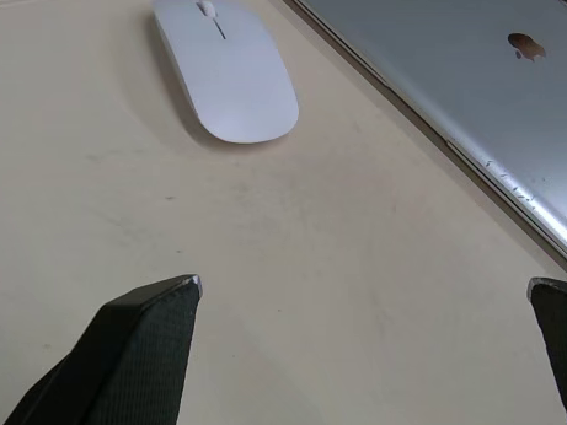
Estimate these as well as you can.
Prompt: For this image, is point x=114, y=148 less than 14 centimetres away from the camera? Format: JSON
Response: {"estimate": false}

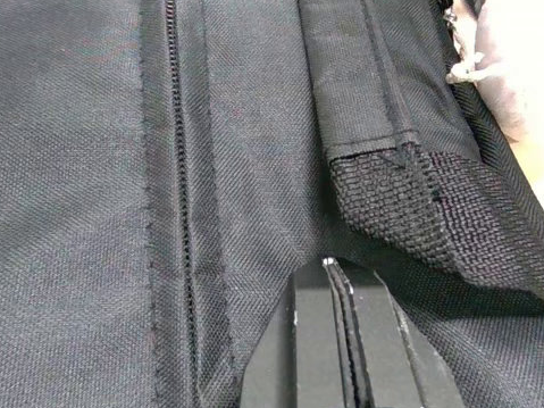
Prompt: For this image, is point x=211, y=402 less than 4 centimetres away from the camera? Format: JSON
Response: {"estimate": false}

